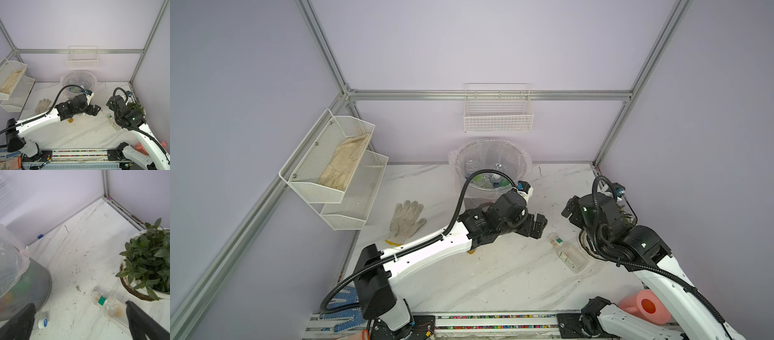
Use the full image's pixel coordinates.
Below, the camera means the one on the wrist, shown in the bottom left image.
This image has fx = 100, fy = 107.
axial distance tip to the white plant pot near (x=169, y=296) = 6.8 centimetres
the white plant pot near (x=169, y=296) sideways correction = 18.0 centimetres to the right
